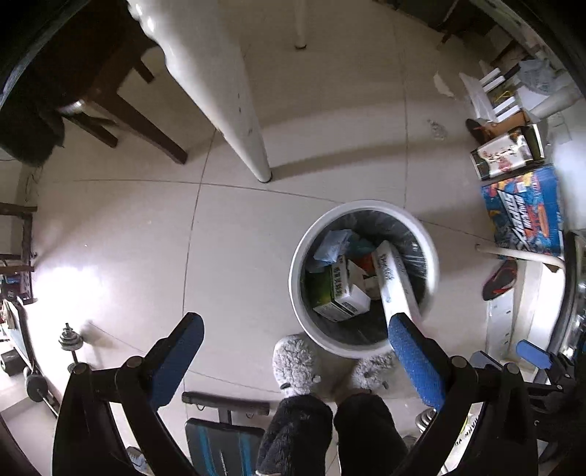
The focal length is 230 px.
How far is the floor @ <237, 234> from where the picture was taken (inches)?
23.7 inches
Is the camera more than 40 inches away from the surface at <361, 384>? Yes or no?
No
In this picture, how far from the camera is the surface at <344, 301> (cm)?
35.7 centimetres
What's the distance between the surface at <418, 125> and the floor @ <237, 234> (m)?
0.689 metres
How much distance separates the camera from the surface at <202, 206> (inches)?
23.8 inches
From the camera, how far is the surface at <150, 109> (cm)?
60.8 centimetres
